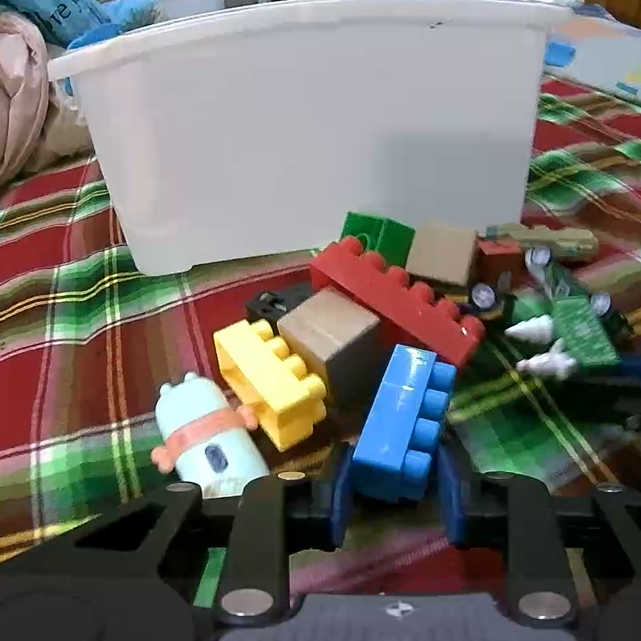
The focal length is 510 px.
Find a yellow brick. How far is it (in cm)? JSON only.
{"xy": [267, 377], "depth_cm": 17.4}
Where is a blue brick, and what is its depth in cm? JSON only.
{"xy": [405, 424], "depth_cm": 14.7}
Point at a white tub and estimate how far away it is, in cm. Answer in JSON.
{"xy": [321, 130], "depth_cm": 22.9}
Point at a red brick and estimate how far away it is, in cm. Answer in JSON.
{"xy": [402, 299], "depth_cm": 18.9}
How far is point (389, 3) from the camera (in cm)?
18.8
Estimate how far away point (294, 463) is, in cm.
17.5
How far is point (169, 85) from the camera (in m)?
0.195
